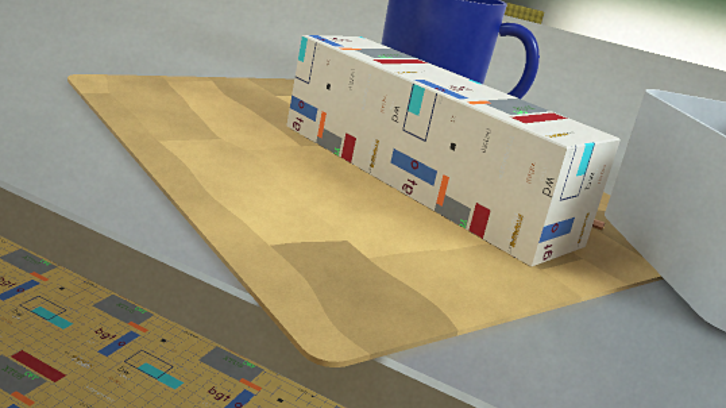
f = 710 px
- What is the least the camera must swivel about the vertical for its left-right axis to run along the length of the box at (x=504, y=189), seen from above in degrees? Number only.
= 47
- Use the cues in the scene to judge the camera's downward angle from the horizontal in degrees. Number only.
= 23
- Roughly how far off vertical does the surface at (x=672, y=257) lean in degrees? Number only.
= 0
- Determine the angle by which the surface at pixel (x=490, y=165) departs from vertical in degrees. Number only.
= 0
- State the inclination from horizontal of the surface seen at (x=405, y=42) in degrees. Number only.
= 88
